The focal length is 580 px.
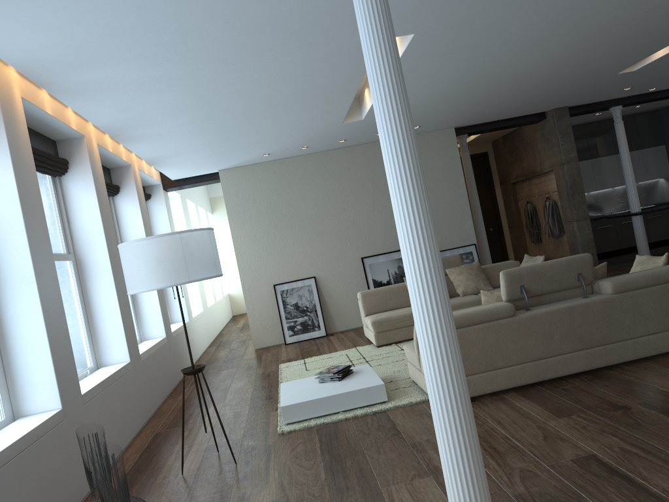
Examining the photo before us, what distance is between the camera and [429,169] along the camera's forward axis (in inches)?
385

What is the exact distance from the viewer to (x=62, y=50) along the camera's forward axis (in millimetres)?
3746

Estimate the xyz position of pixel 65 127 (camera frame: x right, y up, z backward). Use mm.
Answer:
(-2527, 1155, -5433)

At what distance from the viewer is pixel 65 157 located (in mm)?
5838

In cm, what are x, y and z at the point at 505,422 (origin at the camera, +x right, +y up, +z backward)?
(117, -117, -396)

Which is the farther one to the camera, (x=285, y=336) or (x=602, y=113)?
(x=602, y=113)

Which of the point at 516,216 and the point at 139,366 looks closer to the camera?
the point at 139,366

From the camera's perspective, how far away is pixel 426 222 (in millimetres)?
2549

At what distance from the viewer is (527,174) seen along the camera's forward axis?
1146 cm

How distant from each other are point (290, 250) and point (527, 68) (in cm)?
460

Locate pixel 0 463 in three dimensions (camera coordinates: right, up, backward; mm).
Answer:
(-1800, -1146, -3121)

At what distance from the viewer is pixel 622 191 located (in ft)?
43.7

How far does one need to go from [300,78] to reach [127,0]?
2281 millimetres

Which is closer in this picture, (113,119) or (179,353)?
(113,119)

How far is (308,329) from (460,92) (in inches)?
173

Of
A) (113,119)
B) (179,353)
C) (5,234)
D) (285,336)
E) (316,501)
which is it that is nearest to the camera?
(316,501)

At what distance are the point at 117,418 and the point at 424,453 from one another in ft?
9.47

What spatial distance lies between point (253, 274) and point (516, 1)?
615cm

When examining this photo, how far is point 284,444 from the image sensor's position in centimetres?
444

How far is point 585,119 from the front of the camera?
1222 centimetres

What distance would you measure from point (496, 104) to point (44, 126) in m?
6.10

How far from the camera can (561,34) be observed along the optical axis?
5645 millimetres

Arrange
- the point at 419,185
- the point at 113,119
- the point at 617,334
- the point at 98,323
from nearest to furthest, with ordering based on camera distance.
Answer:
the point at 419,185, the point at 617,334, the point at 113,119, the point at 98,323
